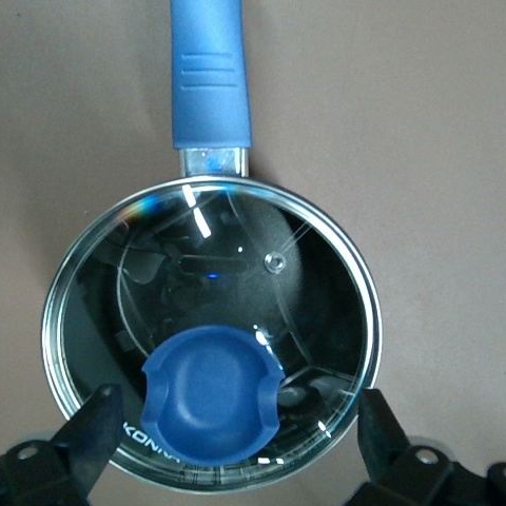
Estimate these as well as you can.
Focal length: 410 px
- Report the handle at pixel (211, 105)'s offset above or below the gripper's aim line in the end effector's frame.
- The gripper should go 5.0 in up.
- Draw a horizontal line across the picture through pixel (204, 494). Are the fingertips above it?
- Yes.
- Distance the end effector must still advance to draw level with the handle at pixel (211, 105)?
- That'd be 1.2 in.
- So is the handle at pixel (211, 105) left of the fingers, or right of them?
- Easy: left.
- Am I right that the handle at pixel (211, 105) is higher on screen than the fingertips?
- Yes.
